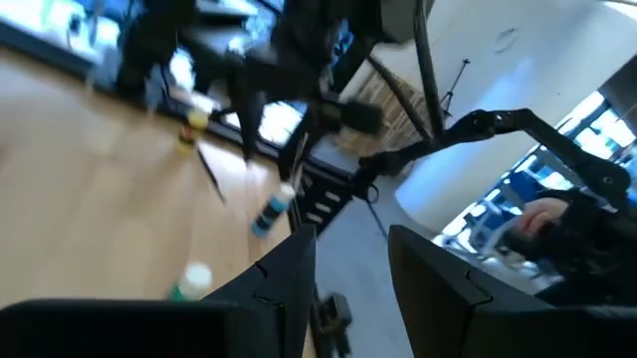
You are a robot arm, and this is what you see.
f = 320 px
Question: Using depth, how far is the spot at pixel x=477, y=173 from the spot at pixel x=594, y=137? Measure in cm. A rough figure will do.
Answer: 125cm

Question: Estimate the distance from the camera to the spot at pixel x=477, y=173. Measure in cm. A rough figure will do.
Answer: 310cm

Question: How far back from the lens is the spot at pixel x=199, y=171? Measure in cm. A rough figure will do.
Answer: 60cm

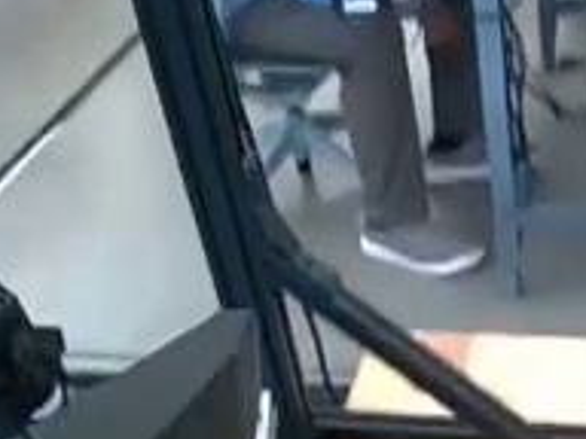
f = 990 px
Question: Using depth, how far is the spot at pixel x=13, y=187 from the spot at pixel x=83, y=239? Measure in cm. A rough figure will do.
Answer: 44cm

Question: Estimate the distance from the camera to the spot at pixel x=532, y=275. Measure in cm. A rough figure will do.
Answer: 214cm

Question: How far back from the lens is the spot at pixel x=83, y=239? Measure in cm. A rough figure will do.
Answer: 277cm

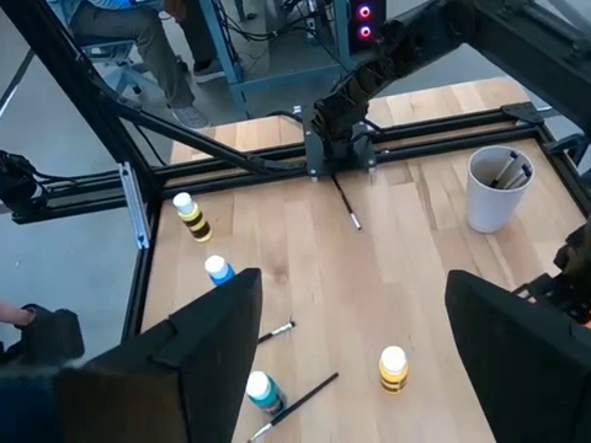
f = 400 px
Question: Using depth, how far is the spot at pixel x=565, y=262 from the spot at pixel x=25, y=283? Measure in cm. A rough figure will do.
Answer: 203cm

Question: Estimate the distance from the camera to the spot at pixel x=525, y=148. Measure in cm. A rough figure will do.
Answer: 70cm

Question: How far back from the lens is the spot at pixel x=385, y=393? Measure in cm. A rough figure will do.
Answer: 51cm

